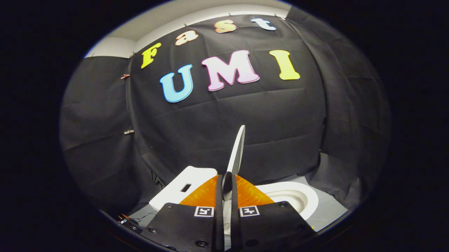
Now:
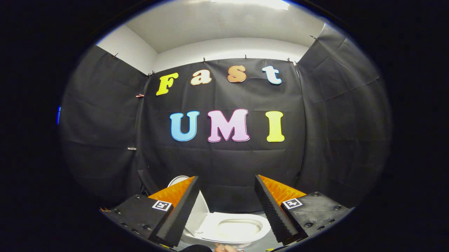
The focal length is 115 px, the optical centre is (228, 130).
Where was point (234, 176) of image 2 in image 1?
[252, 129]
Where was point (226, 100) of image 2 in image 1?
[220, 47]
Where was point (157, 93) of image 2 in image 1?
[142, 66]
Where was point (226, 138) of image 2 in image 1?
[231, 82]
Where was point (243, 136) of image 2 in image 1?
[251, 76]
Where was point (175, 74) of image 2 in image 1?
[157, 44]
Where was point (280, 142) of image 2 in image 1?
[296, 79]
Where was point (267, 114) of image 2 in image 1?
[271, 52]
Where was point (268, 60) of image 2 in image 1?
[254, 15]
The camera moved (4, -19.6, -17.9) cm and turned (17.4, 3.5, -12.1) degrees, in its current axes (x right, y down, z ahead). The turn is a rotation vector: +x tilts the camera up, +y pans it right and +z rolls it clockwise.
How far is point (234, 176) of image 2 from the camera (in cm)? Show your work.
In image 1: (252, 129)
Lens distortion: too large to triangulate
Depth by eye: about 91.7 cm
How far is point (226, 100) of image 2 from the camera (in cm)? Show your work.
In image 1: (220, 47)
Lens distortion: too large to triangulate
Depth by eye: about 104.6 cm
